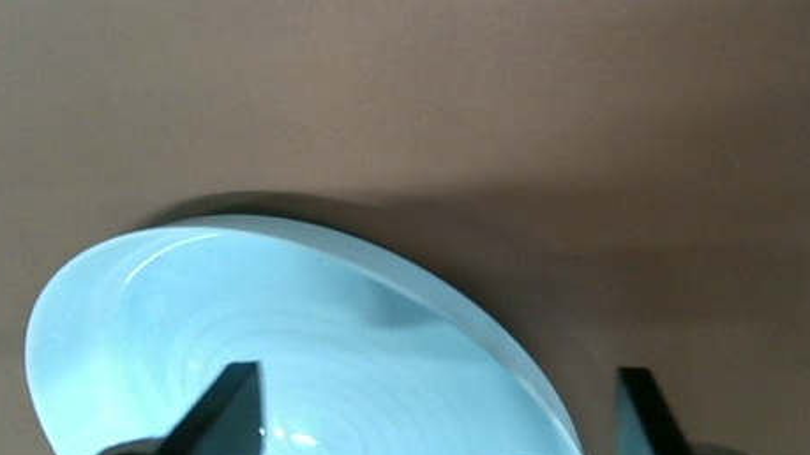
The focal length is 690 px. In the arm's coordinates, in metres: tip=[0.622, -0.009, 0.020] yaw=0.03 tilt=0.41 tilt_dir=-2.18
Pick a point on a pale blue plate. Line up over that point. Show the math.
Pale blue plate: at (420, 438)
Spot straight below the gripper: (470, 327)
Offset right in the image ≈ -0.017 m
Offset up in the image ≈ -0.049 m
Image right, in the arm's axes = (cos(yaw), sin(yaw)) = (cos(0.03), sin(0.03)) = (1.000, 0.030)
Image up, in the arm's axes = (-sin(yaw), cos(yaw)) = (-0.030, 1.000)
Move = offset right × image right + offset up × image up = -0.017 × (1.000, 0.030) + (-0.049) × (-0.030, 1.000) = (-0.016, -0.050) m
New position = tip + move = (0.622, -0.009) + (-0.016, -0.050) = (0.606, -0.059) m
Distance to move = √((-0.016)² + (-0.050)²) = 0.052 m
Already lined up (within 0.02 m)? 0.052 ≥ 0.02, so no
